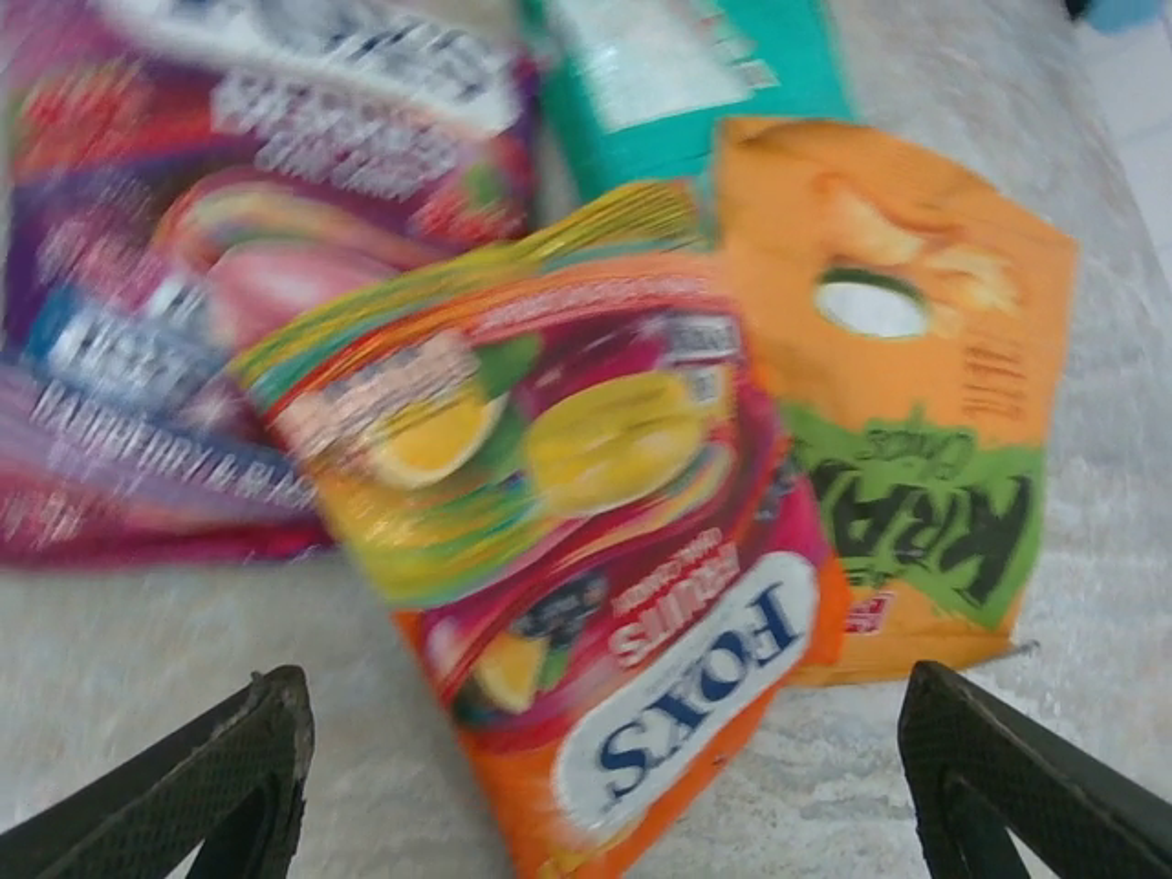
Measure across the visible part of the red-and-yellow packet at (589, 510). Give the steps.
True size ≈ 15.8 cm
Edge pixels: (450, 262), (728, 757)
Size in the image = sqrt((728 - 450)^2 + (757 - 262)^2) = 568 px
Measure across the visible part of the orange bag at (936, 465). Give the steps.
True size ≈ 19.3 cm
Edge pixels: (881, 134), (969, 663)
Size in the image = sqrt((969 - 881)^2 + (663 - 134)^2) = 536 px
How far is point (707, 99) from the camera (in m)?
0.233
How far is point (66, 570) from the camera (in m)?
0.154
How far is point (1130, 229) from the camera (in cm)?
45.2
